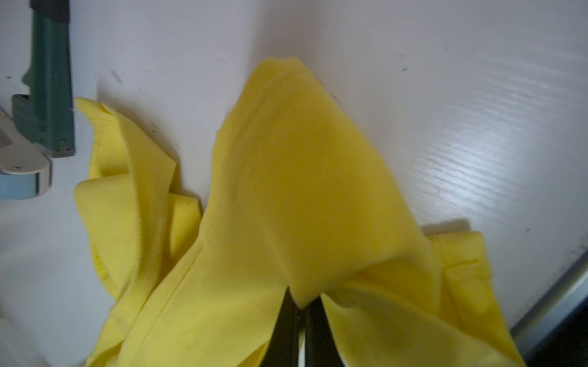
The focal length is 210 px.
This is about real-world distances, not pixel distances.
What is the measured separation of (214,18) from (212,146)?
7.7 centimetres

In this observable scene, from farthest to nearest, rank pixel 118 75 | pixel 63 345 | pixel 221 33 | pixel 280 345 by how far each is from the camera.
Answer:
pixel 63 345, pixel 118 75, pixel 221 33, pixel 280 345

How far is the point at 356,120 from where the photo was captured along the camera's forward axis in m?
0.113

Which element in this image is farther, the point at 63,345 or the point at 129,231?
the point at 63,345

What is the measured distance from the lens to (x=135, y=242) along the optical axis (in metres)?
0.142

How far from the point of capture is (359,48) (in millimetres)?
105

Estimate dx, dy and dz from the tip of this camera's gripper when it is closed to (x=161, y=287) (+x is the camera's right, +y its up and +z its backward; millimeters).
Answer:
(-99, -23, -52)

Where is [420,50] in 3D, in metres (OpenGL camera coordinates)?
(0.056, 0.057, -0.097)

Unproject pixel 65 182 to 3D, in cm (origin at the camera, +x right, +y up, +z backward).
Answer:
(-27.4, -0.4, -23.9)

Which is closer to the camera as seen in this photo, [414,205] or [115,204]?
[414,205]

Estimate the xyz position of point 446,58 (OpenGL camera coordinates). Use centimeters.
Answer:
(6.6, 5.2, -9.4)

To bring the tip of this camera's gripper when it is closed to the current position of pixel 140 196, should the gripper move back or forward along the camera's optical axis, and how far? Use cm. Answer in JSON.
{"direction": "forward", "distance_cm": 4.2}

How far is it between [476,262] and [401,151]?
0.064m

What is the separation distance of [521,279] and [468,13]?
120 mm

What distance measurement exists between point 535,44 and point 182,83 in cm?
19.4

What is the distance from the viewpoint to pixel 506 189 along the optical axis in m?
0.096

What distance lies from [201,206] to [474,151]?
0.182 meters

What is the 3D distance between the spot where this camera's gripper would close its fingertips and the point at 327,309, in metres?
0.020

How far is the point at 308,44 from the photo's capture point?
0.372ft

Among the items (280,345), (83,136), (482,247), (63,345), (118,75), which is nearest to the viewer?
(280,345)

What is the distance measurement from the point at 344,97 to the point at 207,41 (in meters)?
0.099

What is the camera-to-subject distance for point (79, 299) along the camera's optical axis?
293 millimetres

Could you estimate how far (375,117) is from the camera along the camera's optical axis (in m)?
0.109

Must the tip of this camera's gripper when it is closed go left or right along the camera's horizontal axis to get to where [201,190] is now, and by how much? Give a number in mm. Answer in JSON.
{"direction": "left", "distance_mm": 79}

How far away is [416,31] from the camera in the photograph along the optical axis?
9.6 centimetres

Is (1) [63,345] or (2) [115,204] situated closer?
(2) [115,204]

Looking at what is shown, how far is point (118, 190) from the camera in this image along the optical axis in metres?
0.150
